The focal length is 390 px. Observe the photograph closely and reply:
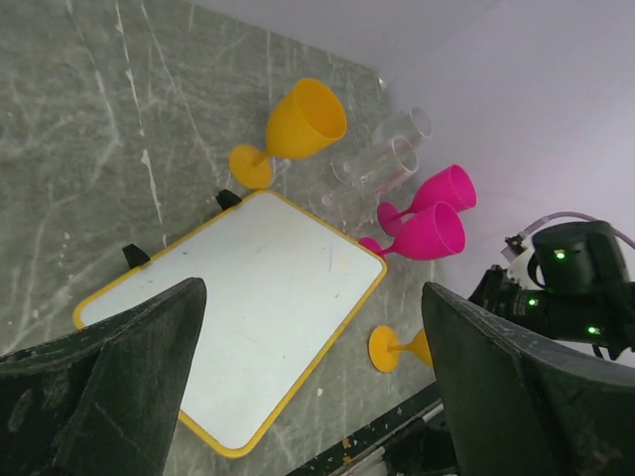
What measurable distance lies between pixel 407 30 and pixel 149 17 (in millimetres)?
511

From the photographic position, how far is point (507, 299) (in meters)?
0.462

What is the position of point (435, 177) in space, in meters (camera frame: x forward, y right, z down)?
(0.676, 0.207, -0.111)

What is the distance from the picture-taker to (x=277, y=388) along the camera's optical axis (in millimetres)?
349

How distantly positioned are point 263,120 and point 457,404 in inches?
23.18

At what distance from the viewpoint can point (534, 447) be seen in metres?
0.076

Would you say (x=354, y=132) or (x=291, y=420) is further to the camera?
(x=354, y=132)

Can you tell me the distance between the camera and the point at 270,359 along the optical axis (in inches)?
14.47

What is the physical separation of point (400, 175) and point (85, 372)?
508mm

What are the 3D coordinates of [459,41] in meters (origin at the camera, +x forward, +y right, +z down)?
(0.834, 0.311, -0.432)

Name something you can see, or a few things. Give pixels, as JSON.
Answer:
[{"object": "pink glasses", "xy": [432, 233]}]

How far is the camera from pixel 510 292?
0.467 m

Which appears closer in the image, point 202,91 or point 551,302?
point 551,302

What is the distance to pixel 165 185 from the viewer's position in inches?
19.11

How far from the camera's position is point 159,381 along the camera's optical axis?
0.365 ft

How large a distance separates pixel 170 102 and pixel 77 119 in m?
0.125

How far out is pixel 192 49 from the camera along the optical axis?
0.584 m

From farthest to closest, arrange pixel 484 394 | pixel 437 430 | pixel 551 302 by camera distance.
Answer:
pixel 437 430 > pixel 551 302 > pixel 484 394
